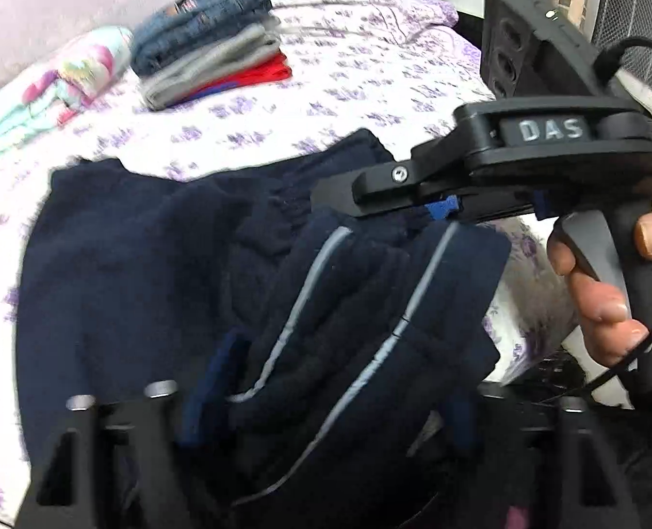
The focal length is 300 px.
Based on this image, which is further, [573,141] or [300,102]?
[300,102]

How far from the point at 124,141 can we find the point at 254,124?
167mm

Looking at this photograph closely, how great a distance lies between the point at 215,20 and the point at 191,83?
0.099 m

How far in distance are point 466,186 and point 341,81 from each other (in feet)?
1.335

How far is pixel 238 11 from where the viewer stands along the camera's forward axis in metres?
0.293

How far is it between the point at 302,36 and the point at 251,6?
13.18 inches

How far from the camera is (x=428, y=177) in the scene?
84 millimetres

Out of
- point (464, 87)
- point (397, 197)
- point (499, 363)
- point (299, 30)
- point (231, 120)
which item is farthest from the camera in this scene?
point (299, 30)

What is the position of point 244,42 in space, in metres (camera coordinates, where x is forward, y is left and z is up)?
(0.332, 0.119, 0.319)

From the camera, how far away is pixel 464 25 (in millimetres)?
659

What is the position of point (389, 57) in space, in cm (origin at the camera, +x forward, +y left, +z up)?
(54.5, -14.4, 46.6)

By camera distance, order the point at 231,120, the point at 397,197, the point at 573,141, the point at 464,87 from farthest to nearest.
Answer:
the point at 464,87
the point at 231,120
the point at 397,197
the point at 573,141

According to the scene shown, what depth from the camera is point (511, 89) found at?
0.389 ft

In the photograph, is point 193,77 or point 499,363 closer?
point 499,363

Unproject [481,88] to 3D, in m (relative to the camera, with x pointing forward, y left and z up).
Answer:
(0.489, -0.331, 0.371)

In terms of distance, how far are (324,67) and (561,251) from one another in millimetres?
495

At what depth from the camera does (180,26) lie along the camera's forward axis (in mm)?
267

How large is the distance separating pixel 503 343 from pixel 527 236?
0.363ft

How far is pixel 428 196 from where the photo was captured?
92 millimetres

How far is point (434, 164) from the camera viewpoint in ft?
0.257

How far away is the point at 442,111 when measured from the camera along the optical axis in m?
0.364

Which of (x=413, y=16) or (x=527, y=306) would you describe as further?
(x=413, y=16)

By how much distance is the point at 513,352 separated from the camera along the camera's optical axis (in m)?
0.149
